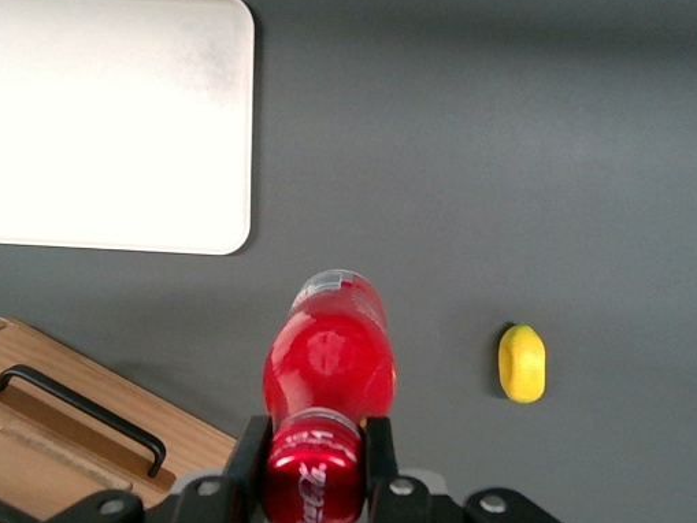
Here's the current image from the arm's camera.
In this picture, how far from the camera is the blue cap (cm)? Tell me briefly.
I don't see the blue cap anywhere in the frame.

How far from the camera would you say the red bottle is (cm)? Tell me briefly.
Close to 18.4 cm.

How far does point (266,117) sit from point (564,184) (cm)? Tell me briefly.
Around 32.8 cm.

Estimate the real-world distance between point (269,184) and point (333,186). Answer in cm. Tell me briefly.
The distance is about 6.9 cm.

